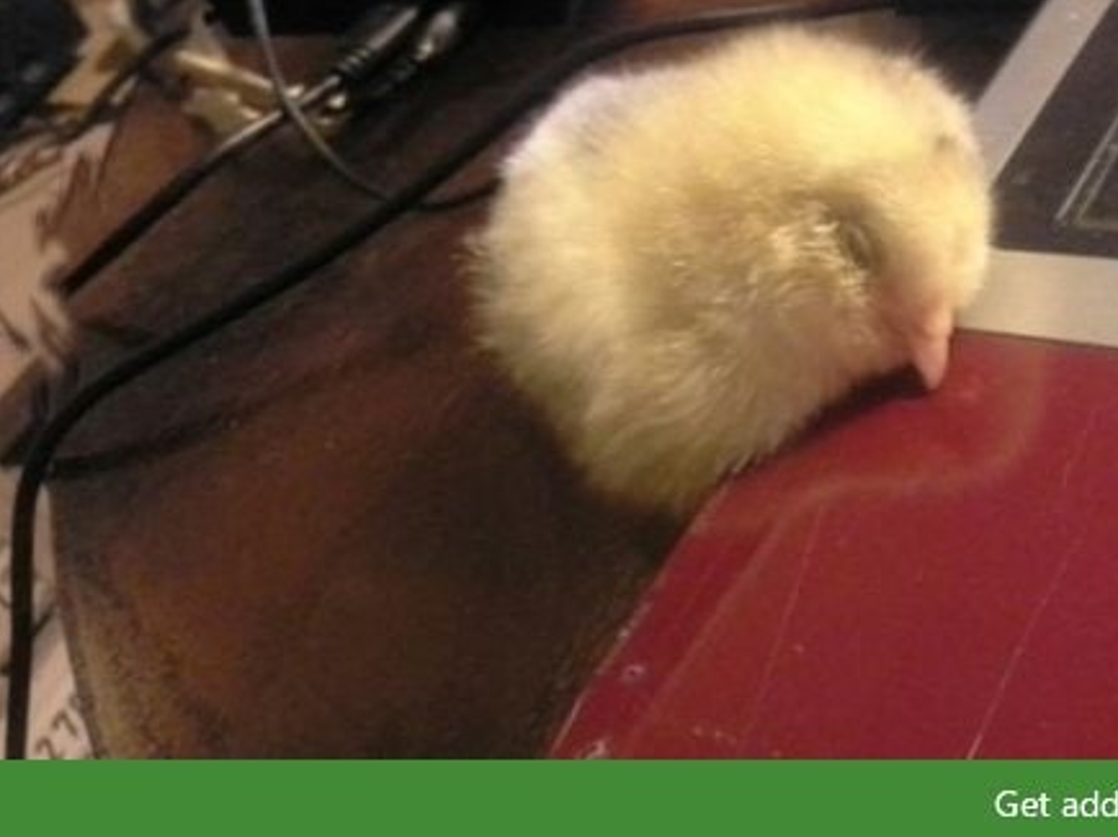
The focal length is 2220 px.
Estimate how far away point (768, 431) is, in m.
0.265
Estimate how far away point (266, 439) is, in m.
0.318
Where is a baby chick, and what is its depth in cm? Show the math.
Position in the image: (727, 251)
Endpoints: (511, 374), (964, 117)
Span in the image = √((964 - 511)² + (374 - 117)²) = 521 px
Real span ≈ 6.4 cm
Distance from the camera = focal length · real span / span in the image = 2220 · 6.4 / 521 = 27.3 cm
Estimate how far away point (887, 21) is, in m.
0.356
